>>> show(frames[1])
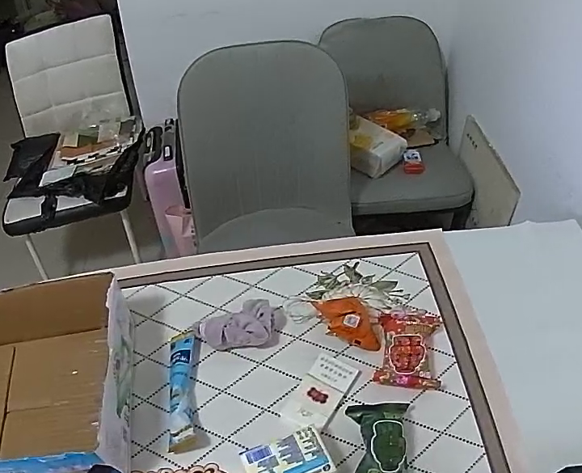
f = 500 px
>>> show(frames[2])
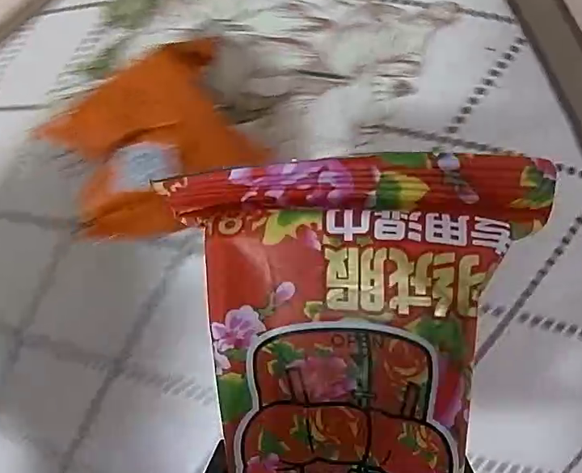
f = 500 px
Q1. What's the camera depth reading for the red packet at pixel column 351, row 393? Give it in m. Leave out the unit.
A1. 0.09

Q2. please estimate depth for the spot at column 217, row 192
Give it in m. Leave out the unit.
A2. 0.09

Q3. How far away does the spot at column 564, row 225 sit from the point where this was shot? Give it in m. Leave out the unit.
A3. 0.15

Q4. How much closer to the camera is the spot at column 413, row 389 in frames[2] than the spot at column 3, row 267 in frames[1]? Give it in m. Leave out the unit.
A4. 1.76

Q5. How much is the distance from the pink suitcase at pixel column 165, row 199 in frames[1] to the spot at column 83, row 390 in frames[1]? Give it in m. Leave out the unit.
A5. 0.86

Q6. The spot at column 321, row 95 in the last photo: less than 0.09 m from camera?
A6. No.

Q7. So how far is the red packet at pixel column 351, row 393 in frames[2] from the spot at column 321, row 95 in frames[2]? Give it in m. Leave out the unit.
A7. 0.13

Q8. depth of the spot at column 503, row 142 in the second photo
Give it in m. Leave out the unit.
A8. 0.16

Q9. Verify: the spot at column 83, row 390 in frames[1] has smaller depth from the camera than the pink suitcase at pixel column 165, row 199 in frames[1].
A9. Yes.

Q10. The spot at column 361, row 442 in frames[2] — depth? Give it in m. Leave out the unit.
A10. 0.08

